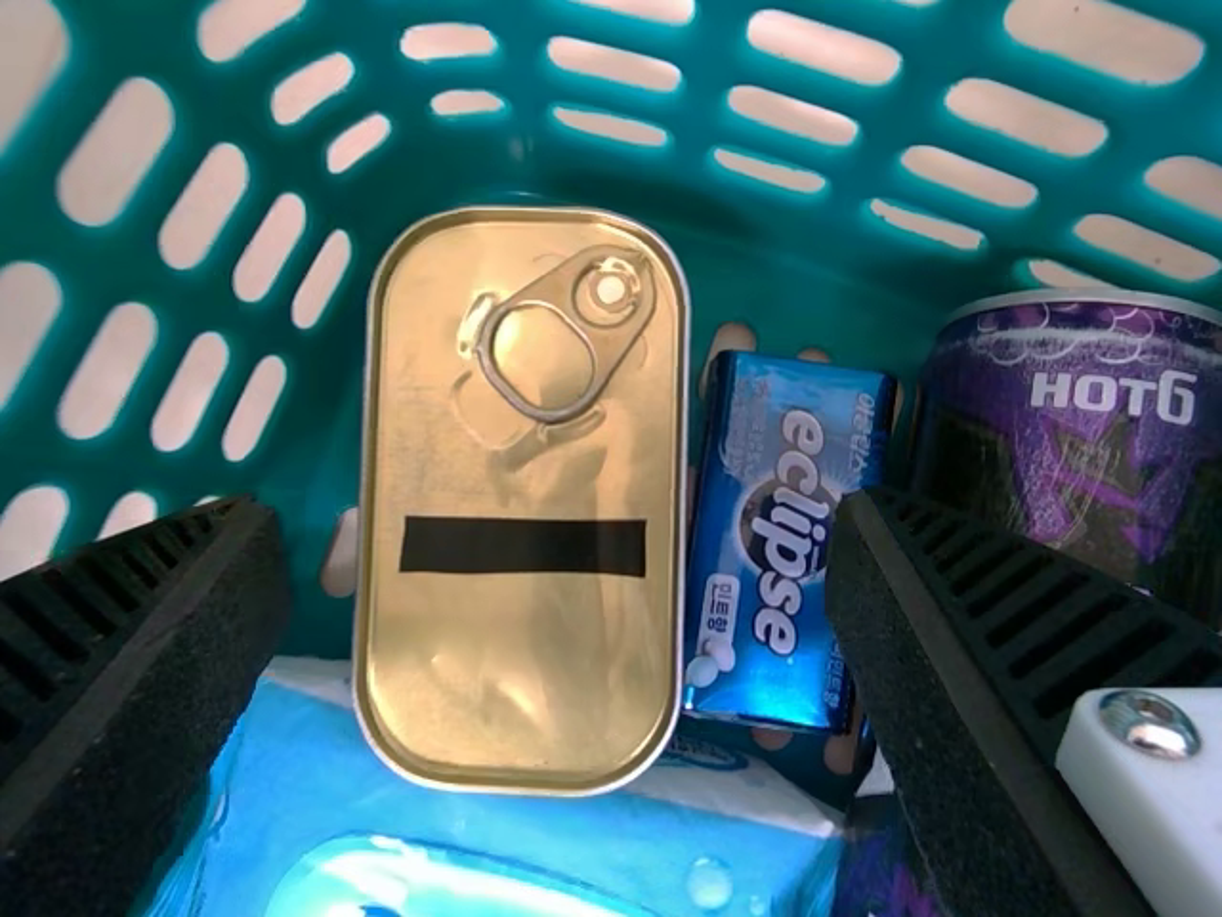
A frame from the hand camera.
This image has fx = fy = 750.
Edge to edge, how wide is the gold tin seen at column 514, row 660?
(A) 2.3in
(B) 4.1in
(A)

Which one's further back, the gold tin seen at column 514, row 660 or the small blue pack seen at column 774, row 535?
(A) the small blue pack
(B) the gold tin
(A)

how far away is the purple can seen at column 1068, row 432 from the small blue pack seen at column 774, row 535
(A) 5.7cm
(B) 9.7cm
(A)

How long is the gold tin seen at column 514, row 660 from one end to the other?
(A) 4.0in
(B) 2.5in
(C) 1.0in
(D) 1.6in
(A)

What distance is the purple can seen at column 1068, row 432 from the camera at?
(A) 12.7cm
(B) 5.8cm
(A)

